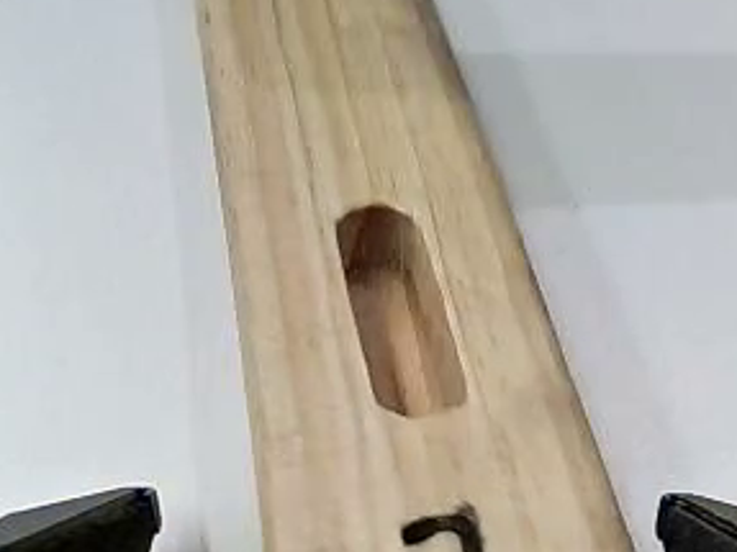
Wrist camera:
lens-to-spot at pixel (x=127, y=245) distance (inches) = 5.4
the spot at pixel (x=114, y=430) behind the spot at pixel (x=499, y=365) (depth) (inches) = 0.8
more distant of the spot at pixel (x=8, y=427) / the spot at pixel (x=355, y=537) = spot at pixel (x=8, y=427)
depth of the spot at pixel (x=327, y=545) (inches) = 3.1
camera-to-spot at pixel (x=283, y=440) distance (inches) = 3.4
